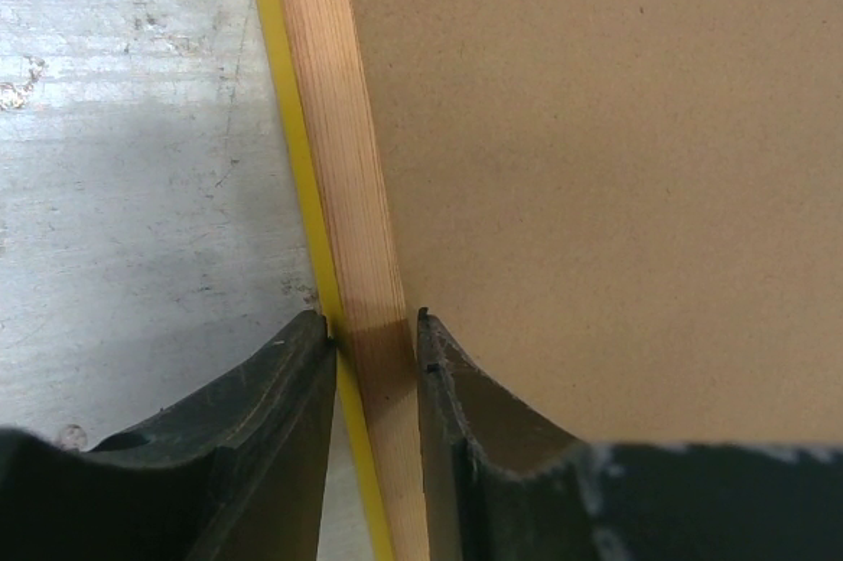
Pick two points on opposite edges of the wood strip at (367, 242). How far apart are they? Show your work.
Real size ≈ 1.4 cm
Endpoints: (333, 248), (391, 238)
Size in the image = √((391 − 333)² + (248 − 238)²) = 59 px
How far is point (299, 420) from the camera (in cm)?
9.9
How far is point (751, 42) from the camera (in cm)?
18.8
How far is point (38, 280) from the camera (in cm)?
13.1
